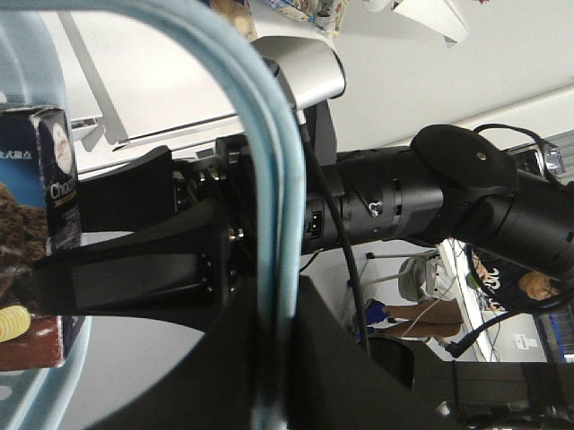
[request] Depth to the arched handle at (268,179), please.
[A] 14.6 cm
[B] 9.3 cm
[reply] B
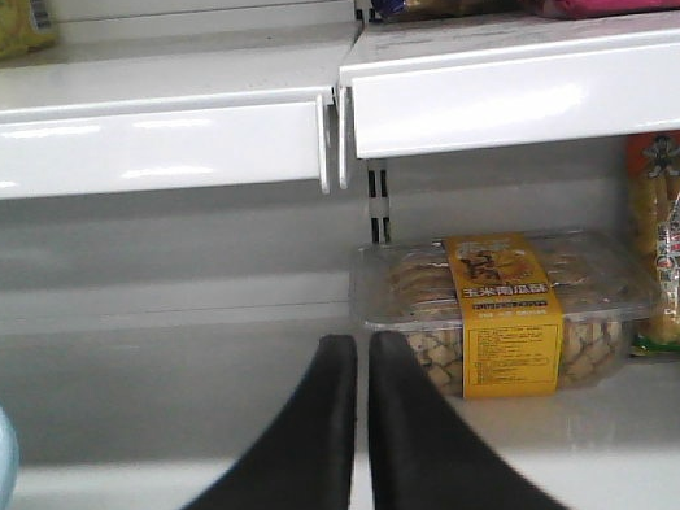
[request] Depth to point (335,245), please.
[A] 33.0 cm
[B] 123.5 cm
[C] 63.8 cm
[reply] C
